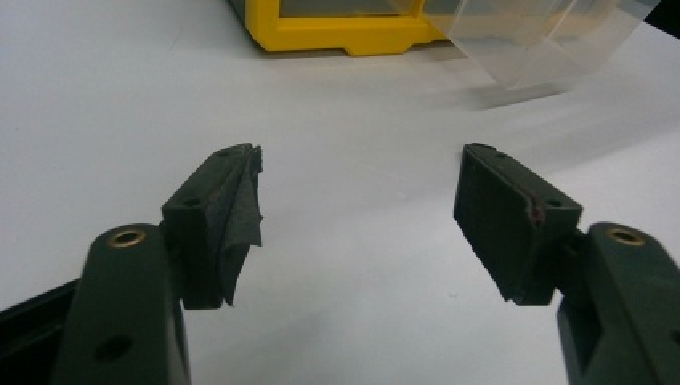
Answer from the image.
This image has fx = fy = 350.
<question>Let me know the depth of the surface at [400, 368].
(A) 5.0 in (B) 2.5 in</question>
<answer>A</answer>
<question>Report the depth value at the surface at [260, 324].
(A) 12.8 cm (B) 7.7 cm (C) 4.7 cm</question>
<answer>A</answer>
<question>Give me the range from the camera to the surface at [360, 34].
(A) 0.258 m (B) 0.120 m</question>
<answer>A</answer>
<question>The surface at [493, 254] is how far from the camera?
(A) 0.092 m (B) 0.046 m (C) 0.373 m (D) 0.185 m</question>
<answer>A</answer>
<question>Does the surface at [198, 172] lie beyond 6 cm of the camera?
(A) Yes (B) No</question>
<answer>A</answer>
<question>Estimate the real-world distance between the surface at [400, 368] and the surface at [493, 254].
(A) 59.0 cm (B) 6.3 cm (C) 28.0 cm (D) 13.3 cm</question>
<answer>B</answer>
